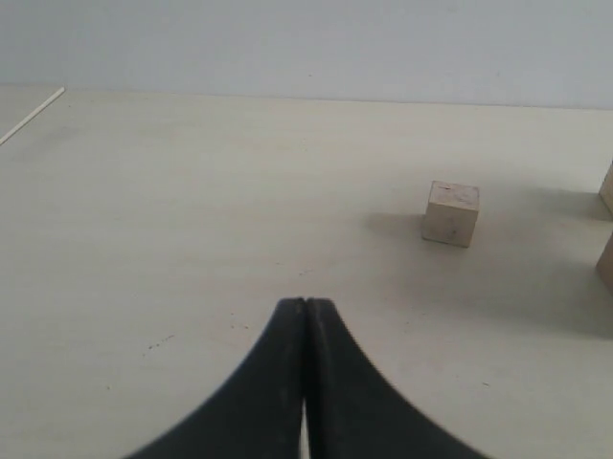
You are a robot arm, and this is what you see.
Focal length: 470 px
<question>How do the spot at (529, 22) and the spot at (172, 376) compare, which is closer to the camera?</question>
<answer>The spot at (172, 376)</answer>
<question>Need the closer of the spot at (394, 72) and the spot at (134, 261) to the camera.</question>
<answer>The spot at (134, 261)</answer>
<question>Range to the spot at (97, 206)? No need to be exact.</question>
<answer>0.45 m</answer>
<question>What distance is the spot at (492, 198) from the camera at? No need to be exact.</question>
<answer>0.47 m</answer>
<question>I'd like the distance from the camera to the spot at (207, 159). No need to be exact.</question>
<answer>0.53 m</answer>
